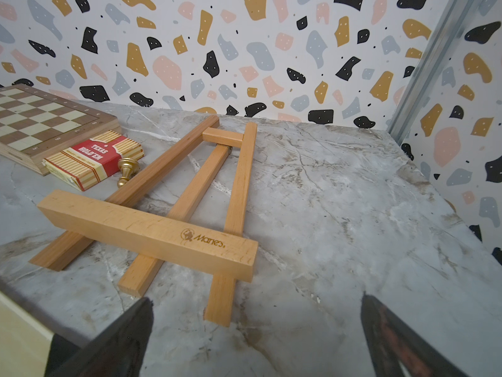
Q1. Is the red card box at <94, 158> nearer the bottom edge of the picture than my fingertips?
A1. no

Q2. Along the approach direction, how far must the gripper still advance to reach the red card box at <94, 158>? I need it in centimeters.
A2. 19.4

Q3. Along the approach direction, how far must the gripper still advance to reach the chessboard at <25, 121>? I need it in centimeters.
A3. 24.0

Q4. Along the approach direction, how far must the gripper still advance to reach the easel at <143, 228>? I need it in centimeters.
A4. 7.5

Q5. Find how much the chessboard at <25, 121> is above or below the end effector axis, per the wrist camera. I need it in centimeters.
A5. up 3.3

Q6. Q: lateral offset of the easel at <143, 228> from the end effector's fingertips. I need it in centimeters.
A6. left 9.3

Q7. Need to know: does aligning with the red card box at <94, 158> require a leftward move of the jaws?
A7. yes

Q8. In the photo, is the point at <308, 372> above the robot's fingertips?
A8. no

